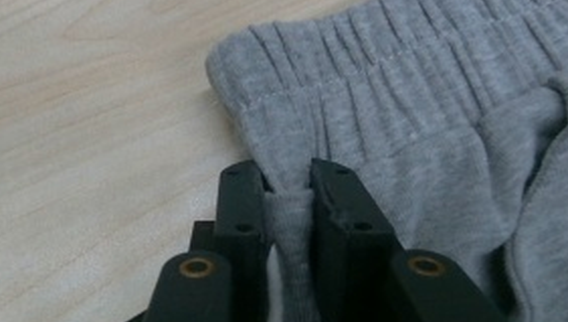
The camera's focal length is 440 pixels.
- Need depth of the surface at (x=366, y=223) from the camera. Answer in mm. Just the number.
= 77
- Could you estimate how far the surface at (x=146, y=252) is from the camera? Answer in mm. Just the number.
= 111
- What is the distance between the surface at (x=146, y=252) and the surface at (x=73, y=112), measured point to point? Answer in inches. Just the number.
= 1.8
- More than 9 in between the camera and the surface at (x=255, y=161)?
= No
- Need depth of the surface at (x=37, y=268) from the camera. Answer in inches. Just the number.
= 4.2
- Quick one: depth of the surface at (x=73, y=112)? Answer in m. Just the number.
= 0.120
